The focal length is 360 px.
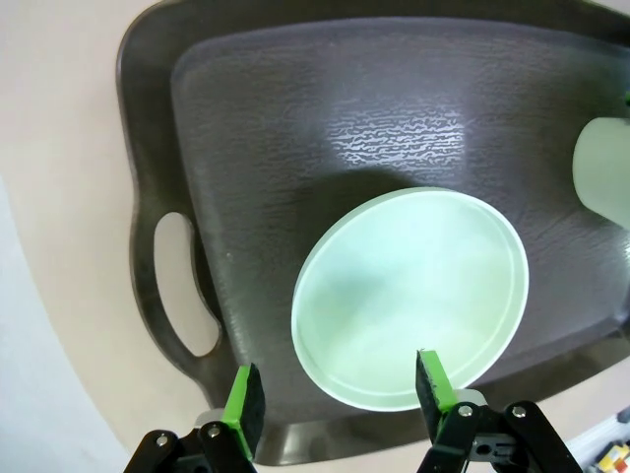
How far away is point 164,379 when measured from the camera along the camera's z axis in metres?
0.209

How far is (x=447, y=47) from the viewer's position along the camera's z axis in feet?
0.541

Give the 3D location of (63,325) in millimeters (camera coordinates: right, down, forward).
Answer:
(-155, 51, 184)

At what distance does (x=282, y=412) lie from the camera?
9.11 inches

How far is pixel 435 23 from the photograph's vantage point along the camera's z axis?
157mm

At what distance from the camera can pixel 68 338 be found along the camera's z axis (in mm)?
187

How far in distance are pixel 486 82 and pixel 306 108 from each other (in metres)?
0.108

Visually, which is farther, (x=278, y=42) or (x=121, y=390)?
(x=121, y=390)

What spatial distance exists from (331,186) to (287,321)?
0.272ft

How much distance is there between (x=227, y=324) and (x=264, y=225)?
0.064m

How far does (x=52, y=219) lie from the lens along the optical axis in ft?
0.532

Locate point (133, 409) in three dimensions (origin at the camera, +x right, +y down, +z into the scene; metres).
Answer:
(-0.124, 0.117, 0.213)

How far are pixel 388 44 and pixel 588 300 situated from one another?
286 mm

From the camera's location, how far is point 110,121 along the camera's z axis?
15.3 centimetres

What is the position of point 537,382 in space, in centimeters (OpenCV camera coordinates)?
(20.0, 12.1, 25.2)

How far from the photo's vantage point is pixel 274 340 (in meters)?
0.211

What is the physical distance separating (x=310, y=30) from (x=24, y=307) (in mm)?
235

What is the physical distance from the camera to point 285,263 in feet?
0.639

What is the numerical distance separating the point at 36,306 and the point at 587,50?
0.412 m

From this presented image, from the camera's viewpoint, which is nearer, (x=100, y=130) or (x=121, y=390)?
(x=100, y=130)
